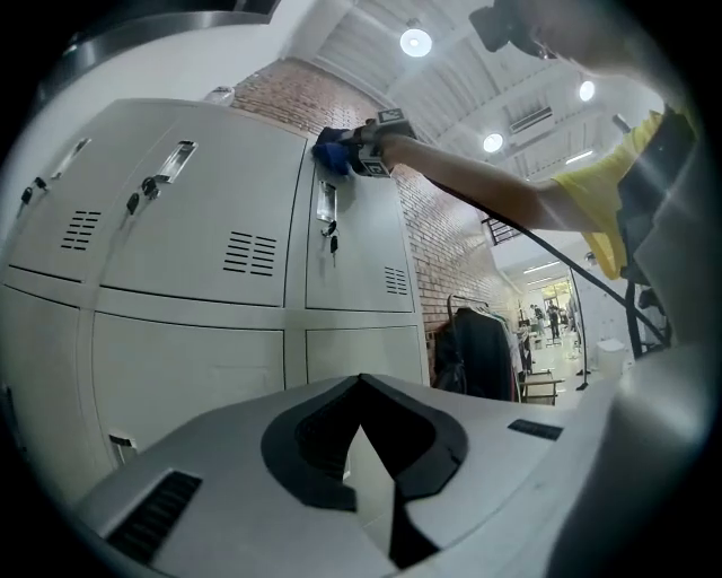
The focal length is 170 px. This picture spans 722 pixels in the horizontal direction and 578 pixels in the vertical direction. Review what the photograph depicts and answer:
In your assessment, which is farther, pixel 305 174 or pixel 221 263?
pixel 305 174

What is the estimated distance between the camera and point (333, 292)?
0.920 feet

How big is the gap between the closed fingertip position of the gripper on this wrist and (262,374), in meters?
0.16

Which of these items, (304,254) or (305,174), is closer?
(304,254)

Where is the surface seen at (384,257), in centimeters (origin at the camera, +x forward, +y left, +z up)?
(38.3, -5.1, 7.0)

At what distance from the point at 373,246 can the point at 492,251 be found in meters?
4.97

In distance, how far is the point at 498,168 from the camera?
21.8 centimetres

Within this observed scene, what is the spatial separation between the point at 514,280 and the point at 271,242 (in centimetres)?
616.8

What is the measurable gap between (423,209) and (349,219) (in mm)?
1645

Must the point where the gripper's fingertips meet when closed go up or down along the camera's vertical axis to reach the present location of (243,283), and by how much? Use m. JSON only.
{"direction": "up", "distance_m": 0.060}

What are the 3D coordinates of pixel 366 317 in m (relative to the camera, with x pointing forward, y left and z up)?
(0.307, -0.008, -0.053)

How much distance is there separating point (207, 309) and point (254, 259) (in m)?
0.09

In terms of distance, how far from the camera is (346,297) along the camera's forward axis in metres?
0.29

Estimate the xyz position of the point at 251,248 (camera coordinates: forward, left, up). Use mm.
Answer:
(216, 159, 57)

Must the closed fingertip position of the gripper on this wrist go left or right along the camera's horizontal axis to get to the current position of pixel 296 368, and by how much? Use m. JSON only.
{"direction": "left", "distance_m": 0.097}

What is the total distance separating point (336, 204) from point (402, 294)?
0.25 metres

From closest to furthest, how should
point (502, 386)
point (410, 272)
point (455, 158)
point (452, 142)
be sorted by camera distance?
point (455, 158) → point (410, 272) → point (502, 386) → point (452, 142)

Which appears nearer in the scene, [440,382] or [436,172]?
[436,172]

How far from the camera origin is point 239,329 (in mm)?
184

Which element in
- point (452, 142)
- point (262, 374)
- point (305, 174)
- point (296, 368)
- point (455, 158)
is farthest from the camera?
point (452, 142)

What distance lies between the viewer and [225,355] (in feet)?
0.54

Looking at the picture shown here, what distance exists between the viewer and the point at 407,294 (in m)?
0.40

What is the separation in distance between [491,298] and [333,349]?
3313 millimetres

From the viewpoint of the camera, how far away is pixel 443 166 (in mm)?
257

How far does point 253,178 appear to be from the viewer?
0.784 feet

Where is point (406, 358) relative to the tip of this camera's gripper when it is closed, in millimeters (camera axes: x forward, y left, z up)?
(233, -88, -96)

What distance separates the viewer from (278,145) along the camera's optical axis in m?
0.29
